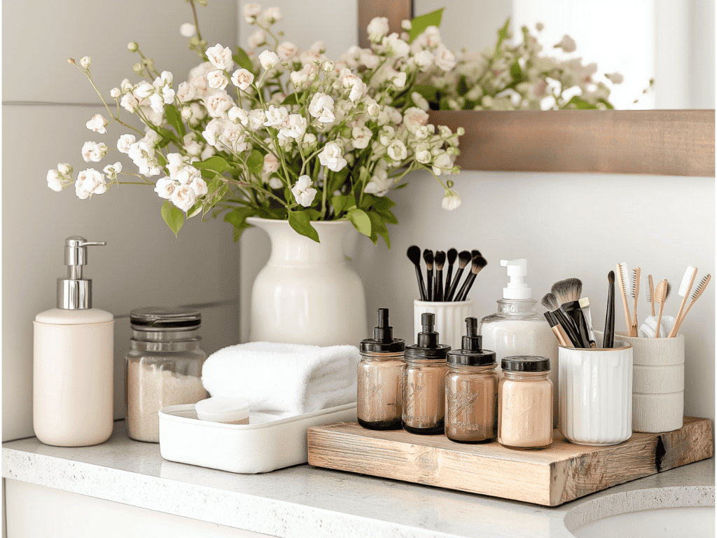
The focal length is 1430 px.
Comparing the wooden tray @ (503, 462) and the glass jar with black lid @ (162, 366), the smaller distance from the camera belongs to the wooden tray.
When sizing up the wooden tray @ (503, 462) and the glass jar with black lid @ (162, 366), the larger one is the wooden tray.
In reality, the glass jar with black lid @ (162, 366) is 0.07 m wide.
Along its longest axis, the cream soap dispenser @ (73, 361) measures 0.19 m.
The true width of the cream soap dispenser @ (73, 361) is 0.07 m.
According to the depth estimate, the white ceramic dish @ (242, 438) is 1.21 m from the camera.
